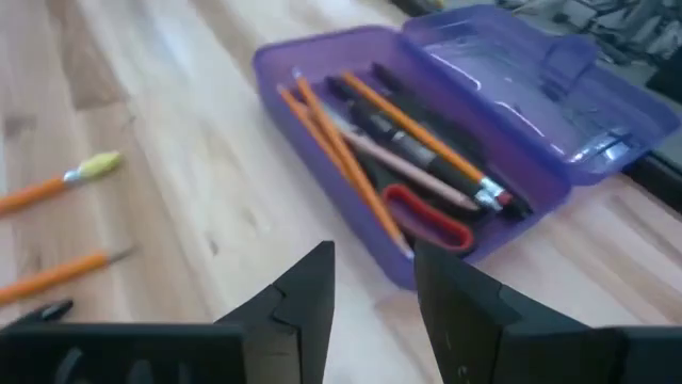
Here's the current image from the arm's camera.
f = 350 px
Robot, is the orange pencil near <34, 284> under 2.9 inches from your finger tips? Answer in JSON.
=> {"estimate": false}
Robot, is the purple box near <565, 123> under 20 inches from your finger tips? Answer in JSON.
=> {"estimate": true}
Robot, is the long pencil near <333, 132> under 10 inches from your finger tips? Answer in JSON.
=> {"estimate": true}
